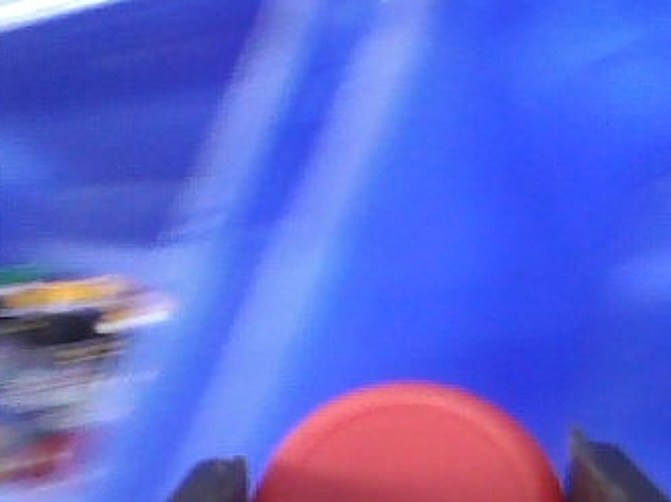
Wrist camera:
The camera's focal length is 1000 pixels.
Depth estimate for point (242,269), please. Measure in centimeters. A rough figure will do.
33 centimeters

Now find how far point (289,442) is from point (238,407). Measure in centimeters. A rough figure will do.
16 centimeters

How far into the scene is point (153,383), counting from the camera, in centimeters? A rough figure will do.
31 centimeters

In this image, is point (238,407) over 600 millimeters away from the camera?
No

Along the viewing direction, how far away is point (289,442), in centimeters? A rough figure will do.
12 centimeters

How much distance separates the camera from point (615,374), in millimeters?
384 millimeters

